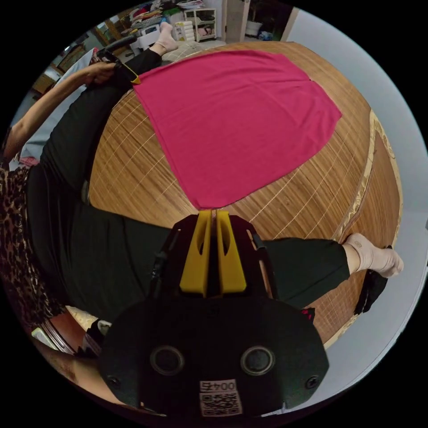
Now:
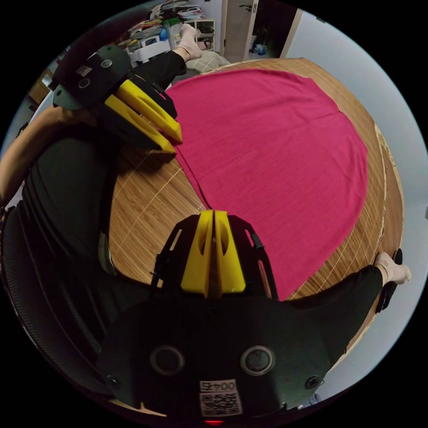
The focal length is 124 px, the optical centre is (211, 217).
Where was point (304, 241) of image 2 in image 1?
[202, 180]
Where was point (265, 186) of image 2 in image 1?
[170, 139]
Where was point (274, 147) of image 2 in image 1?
[185, 113]
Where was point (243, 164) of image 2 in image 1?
[159, 128]
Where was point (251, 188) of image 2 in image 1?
[160, 142]
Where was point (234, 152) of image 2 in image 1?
[156, 121]
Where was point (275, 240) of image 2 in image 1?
[173, 177]
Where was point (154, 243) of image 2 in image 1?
[109, 182]
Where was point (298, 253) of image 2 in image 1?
[195, 189]
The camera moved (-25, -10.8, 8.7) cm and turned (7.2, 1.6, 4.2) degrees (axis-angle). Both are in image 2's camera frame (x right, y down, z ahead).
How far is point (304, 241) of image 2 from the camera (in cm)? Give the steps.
In image 1: (202, 180)
Lens distortion: too large to triangulate
Depth by eye ≈ 23.4 cm
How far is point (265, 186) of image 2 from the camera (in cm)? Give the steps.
In image 1: (170, 139)
Lens distortion: too large to triangulate
Depth by eye ≈ 23.7 cm
